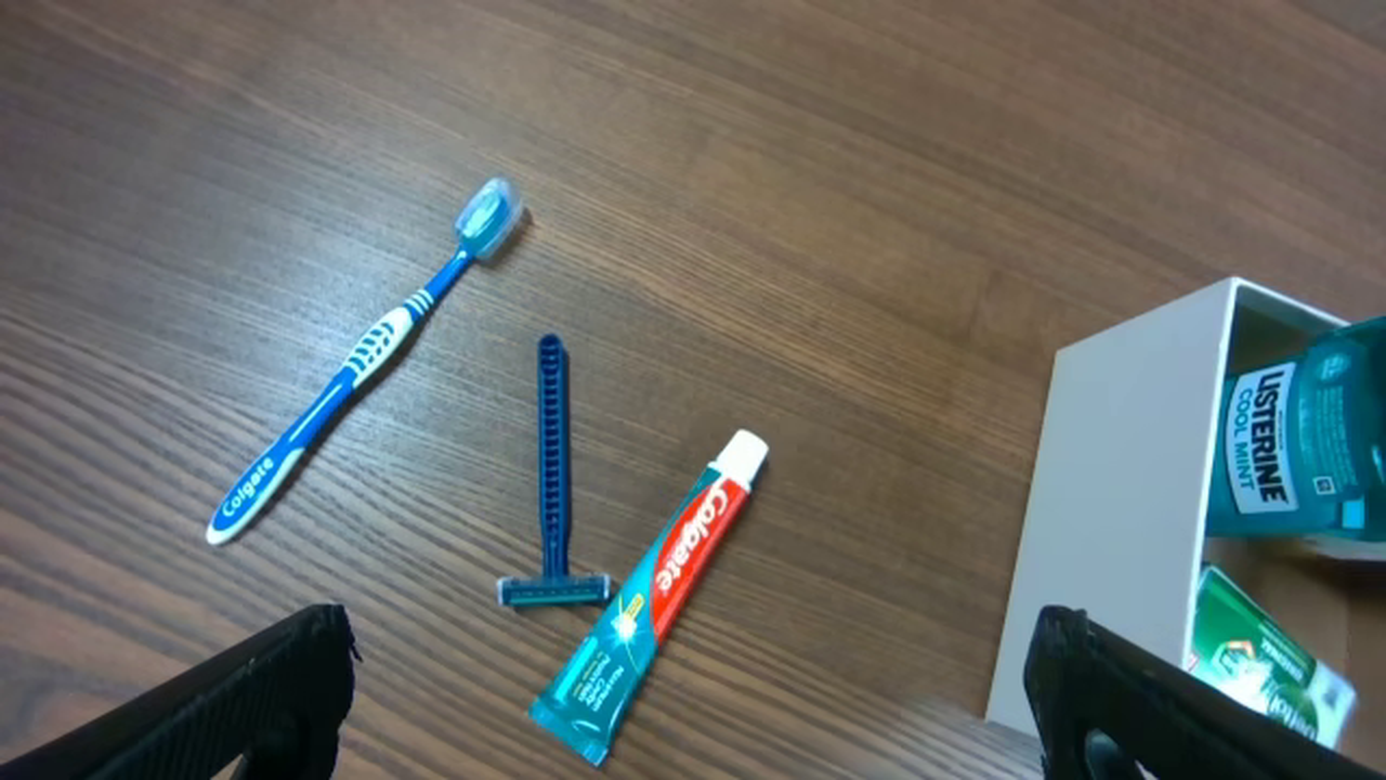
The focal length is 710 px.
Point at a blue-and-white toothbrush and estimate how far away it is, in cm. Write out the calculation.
Position in the image: (492, 213)
Edge pixels: (218, 545), (515, 188)
Size in the image = sqrt((515 - 218)^2 + (545 - 188)^2) = 464 px
True size: about 18.8 cm
Depth = focal length * true size / size in the image = 710 * 18.8 / 464 = 28.8 cm
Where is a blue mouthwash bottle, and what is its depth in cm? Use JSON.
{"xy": [1302, 462], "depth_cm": 24.6}
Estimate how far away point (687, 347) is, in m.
0.328
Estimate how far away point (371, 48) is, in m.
0.338
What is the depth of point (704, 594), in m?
0.302
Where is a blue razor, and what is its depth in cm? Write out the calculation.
Position in the image: (559, 588)
Edge pixels: (555, 336), (555, 603)
Size in the image = 603 - 336 = 267 px
True size: about 11.3 cm
Depth = focal length * true size / size in the image = 710 * 11.3 / 267 = 30.0 cm
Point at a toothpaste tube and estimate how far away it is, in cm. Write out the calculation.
Position in the image: (585, 700)
Edge pixels: (563, 739), (761, 442)
Size in the image = sqrt((761 - 563)^2 + (739 - 442)^2) = 357 px
True size: about 14.3 cm
Depth = focal length * true size / size in the image = 710 * 14.3 / 357 = 28.4 cm
